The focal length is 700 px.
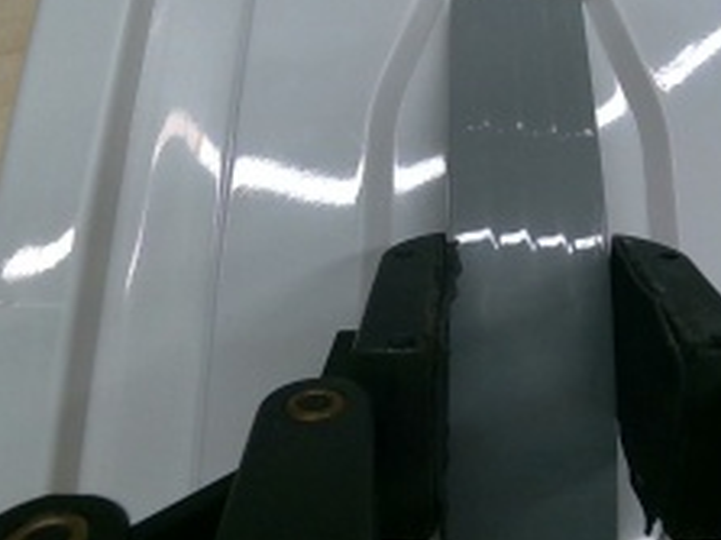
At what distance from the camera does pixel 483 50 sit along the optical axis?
10.6cm

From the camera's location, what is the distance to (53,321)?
0.12m

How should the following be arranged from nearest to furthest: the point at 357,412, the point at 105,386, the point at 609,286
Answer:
1. the point at 357,412
2. the point at 609,286
3. the point at 105,386

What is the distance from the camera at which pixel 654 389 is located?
0.249 feet

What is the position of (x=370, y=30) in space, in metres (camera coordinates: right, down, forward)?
(0.002, -0.045, 0.132)

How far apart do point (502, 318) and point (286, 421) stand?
33mm

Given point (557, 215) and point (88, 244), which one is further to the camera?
point (88, 244)

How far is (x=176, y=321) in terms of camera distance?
0.12 metres

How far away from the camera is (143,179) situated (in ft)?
0.42

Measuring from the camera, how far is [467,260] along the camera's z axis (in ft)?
0.30

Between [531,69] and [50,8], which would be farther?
[50,8]

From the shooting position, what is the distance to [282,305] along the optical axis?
120 millimetres

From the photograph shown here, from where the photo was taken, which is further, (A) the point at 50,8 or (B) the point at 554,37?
(A) the point at 50,8

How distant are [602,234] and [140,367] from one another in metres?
0.08

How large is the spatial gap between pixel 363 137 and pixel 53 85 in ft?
0.18

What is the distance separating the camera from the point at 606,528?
0.08 m

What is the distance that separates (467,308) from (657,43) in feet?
0.25

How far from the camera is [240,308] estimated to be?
0.12m

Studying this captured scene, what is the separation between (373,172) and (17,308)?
2.38 inches

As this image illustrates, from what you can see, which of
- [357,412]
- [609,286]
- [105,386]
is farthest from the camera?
[105,386]

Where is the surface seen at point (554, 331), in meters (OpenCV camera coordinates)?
(0.025, 0.008, 0.089)

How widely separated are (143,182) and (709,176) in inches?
3.97

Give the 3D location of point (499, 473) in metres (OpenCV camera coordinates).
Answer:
(0.017, 0.025, 0.084)
